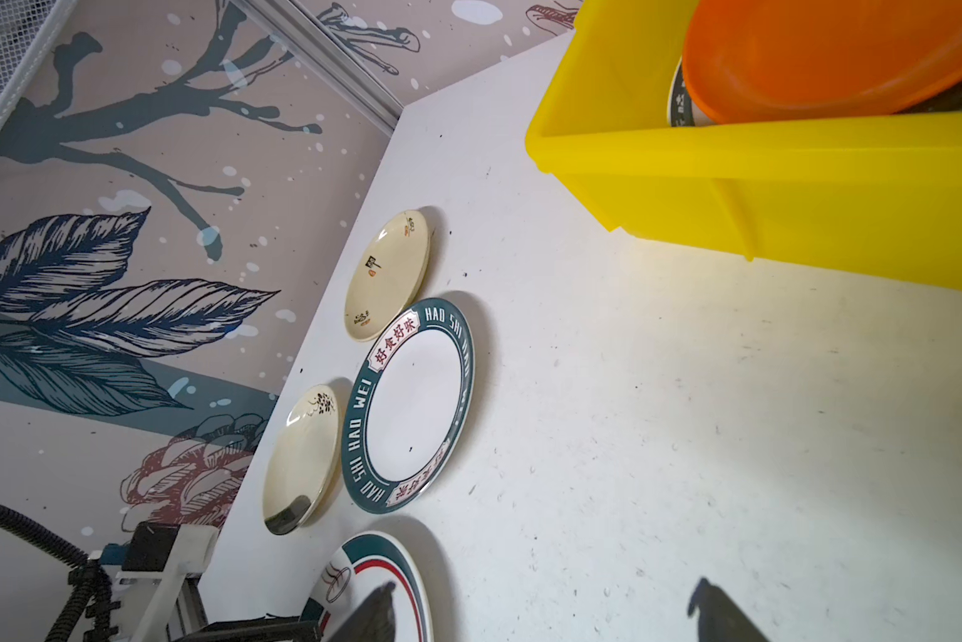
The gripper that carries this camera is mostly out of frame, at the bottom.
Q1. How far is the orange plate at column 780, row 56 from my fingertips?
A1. 24.0 cm.

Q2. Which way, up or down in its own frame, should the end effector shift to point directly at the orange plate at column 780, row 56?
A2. Up.

